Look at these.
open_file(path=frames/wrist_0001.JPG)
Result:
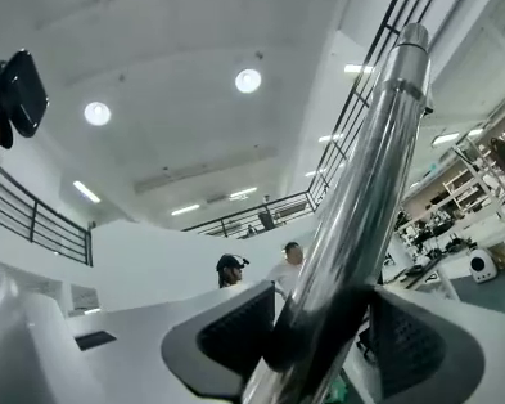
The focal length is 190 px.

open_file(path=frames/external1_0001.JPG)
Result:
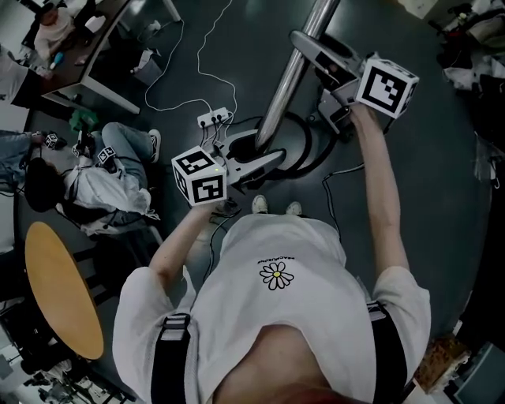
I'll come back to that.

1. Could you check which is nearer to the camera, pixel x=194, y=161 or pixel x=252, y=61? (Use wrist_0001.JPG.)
pixel x=252, y=61
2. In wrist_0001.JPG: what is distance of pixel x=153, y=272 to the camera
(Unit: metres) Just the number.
3.95
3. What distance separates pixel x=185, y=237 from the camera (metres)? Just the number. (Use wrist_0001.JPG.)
4.31
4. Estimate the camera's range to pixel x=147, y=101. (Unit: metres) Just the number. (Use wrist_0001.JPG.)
4.35
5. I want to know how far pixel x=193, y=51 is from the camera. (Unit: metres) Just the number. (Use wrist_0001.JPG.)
3.62
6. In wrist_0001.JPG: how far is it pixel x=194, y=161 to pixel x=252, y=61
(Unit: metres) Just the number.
3.55
